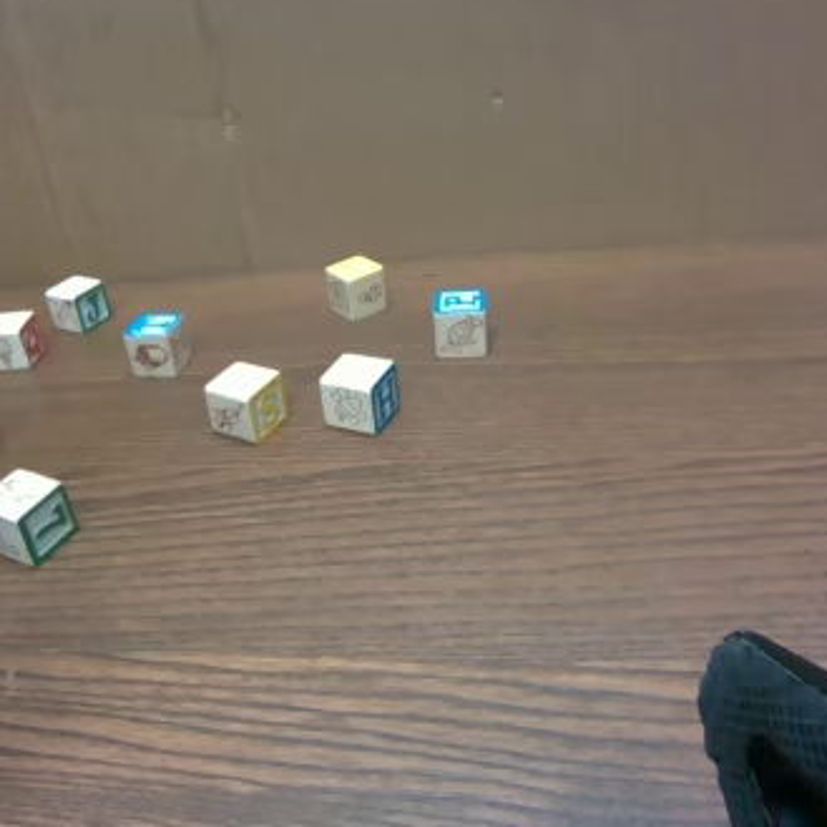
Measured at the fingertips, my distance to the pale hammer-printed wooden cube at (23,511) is 0.30 m.
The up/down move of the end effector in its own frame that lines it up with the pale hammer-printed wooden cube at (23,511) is 0.14 m down.
